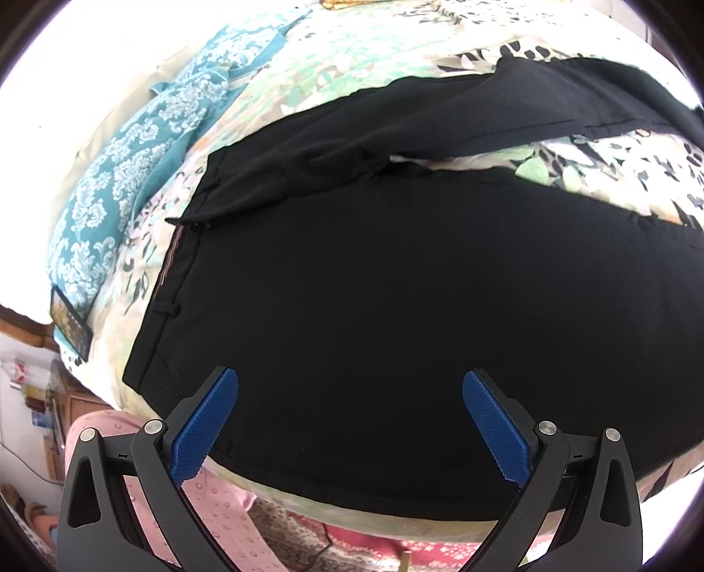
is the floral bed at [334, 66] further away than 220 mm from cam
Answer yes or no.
Yes
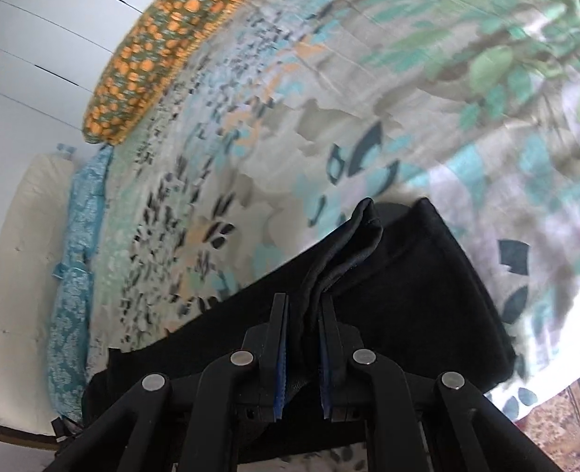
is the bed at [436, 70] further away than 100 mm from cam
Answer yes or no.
Yes
